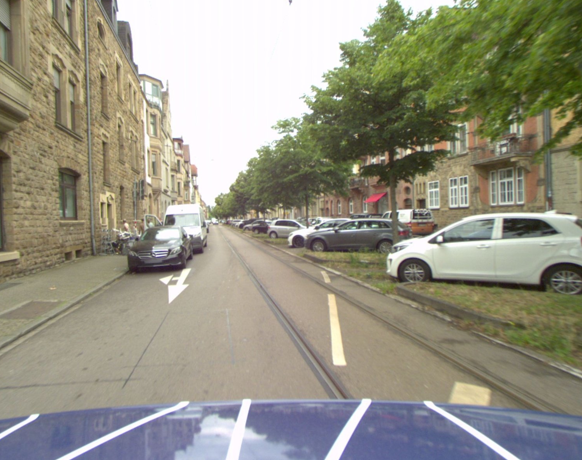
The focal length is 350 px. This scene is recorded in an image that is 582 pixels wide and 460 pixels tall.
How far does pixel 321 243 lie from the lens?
573 inches

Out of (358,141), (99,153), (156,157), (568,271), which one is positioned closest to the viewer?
(568,271)

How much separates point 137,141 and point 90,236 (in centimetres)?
1172

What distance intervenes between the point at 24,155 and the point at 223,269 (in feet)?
22.5

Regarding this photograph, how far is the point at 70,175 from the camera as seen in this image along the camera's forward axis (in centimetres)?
1297

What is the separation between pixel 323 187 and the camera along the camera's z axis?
22576mm

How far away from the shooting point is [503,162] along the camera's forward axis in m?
21.5

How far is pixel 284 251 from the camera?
17.6m

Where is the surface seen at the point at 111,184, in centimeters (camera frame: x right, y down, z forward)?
(-922, -231, 1700)

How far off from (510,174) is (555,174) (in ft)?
15.8

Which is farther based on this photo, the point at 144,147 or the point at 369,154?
the point at 144,147

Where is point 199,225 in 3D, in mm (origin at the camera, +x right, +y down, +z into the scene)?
(-4666, -232, 17187)

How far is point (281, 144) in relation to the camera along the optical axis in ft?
66.7

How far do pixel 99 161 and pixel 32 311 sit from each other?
427 inches

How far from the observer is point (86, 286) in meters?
8.91

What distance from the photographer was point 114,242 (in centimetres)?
1743

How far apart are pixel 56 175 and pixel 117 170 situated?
24.1 feet

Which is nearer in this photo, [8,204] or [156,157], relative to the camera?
[8,204]

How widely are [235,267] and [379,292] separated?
6.11 m

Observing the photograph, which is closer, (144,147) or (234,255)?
(234,255)

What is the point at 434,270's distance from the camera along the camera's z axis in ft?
24.9

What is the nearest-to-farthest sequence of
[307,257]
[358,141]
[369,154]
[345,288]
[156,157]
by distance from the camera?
[345,288] → [358,141] → [369,154] → [307,257] → [156,157]

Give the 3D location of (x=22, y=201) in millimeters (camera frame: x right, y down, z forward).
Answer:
(-7608, -812, 9086)
